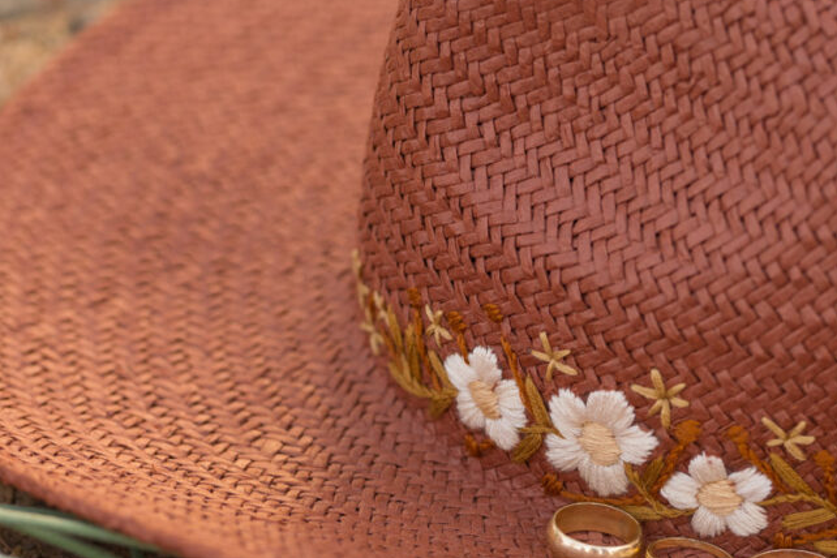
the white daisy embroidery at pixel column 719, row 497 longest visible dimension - 2cm.
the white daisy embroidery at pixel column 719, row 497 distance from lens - 34cm.
